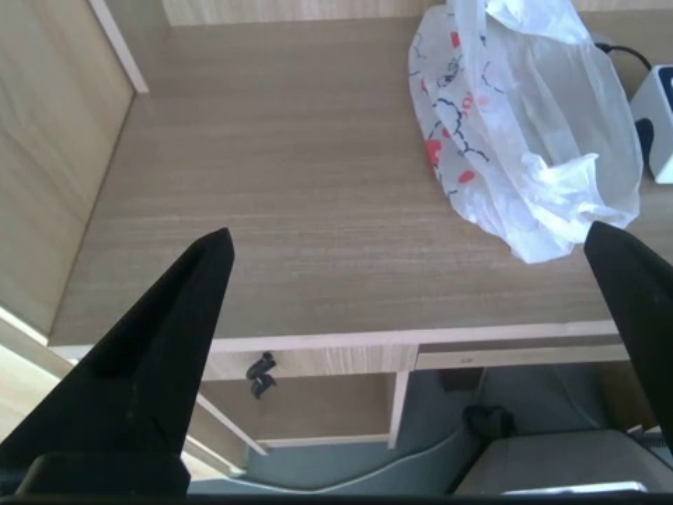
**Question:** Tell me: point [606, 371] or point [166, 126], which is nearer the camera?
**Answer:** point [166, 126]

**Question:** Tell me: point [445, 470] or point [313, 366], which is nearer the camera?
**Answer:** point [313, 366]

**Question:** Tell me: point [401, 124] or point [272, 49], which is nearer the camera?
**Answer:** point [401, 124]

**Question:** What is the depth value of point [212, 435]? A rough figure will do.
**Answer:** 77 cm

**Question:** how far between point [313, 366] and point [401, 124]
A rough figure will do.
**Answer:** 28 cm

